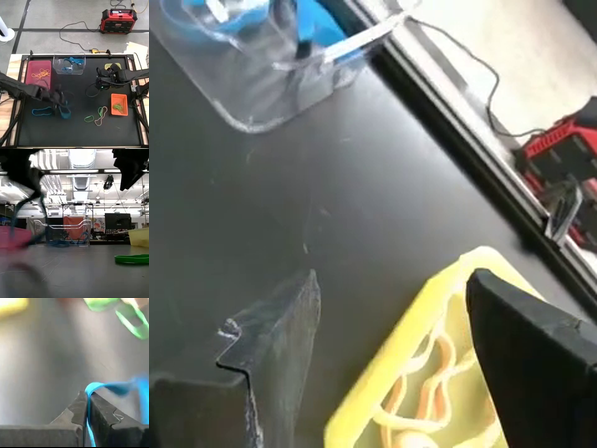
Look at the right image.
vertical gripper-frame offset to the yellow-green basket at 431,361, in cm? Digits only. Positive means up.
-16.2
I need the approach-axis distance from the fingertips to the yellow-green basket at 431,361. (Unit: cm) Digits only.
16.9
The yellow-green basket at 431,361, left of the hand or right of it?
right
